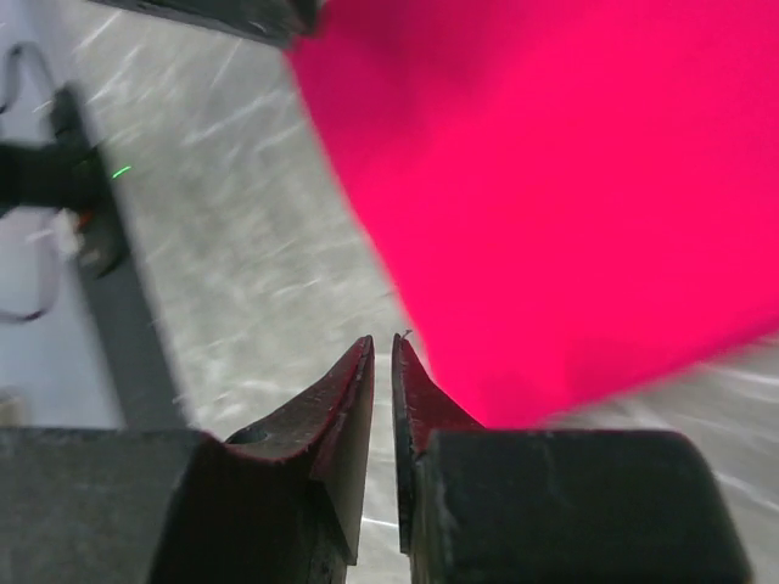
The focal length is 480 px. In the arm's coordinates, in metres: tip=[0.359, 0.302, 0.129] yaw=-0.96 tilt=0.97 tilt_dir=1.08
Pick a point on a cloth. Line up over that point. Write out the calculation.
Cloth: at (555, 169)
Going straight down, the gripper lands at: (509, 317)
Error right in the image ≈ 0.022 m
Error up in the image ≈ 0.070 m
Image right, in the arm's axes = (cos(yaw), sin(yaw)) = (cos(-0.96), sin(-0.96)) = (0.574, -0.819)
Image up, in the arm's axes = (-sin(yaw), cos(yaw)) = (0.819, 0.574)
Move = error right × image right + error up × image up = 0.022 × (0.574, -0.819) + 0.070 × (0.819, 0.574) = (0.070, 0.022) m
Target = tip + move = (0.359, 0.302) + (0.070, 0.022) = (0.429, 0.324) m
Length of the move = √(0.070² + 0.022²) = 0.073 m
Lined up before moving (within 0.02 m)? 0.073 ≥ 0.02, so no
